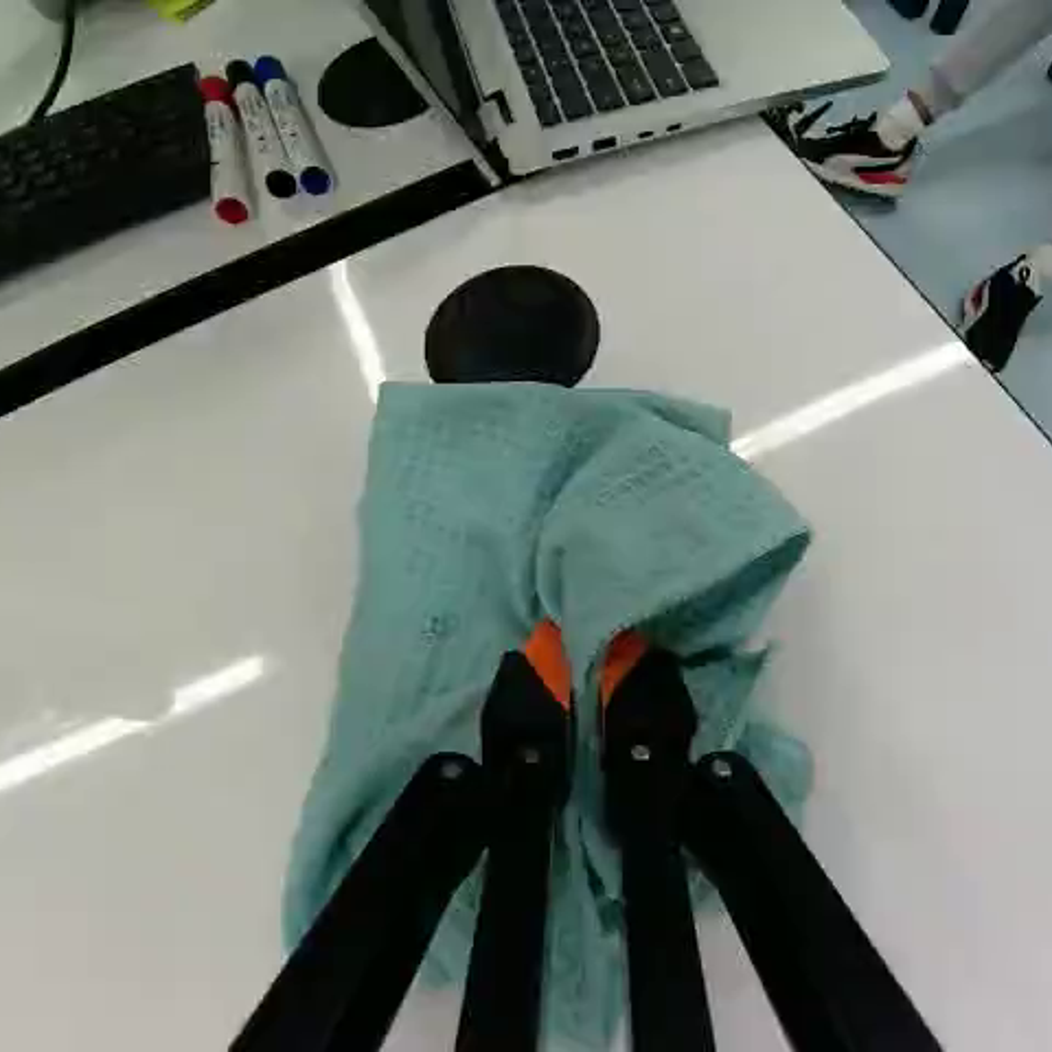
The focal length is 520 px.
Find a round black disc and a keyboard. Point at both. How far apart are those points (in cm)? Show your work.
Round black disc: pixel (513, 327), depth ≈ 27.0 cm
Keyboard: pixel (38, 196), depth ≈ 28.9 cm
Offset in the image plane ≈ 29.2 cm
Depth offset = 28.9 - 27.0 = 1.9 cm
Total distance = sqrt(offset in the image plane^2 + depth offset^2) = sqrt(29.2^2 + 1.9^2) = 29.3 cm
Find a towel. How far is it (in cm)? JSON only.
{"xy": [454, 551], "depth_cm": 19.0}
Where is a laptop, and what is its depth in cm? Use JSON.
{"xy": [616, 66], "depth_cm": 29.8}
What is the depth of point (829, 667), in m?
0.21
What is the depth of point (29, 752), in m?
0.22
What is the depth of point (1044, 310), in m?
1.15
